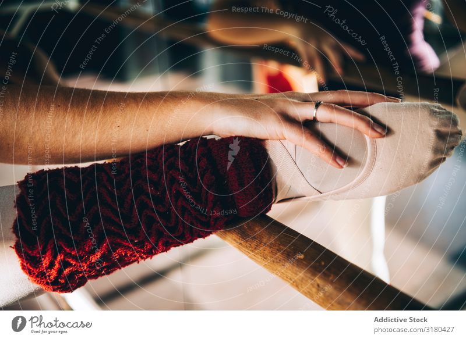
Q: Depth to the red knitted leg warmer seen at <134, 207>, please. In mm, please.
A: About 425 millimeters from the camera.
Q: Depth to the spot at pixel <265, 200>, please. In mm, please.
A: About 450 millimeters from the camera.
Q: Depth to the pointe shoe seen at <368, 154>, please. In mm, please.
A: About 434 millimeters from the camera.
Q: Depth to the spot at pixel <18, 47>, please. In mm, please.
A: About 540 millimeters from the camera.
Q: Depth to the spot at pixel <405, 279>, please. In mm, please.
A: About 636 millimeters from the camera.
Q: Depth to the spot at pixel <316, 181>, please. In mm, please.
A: About 452 millimeters from the camera.
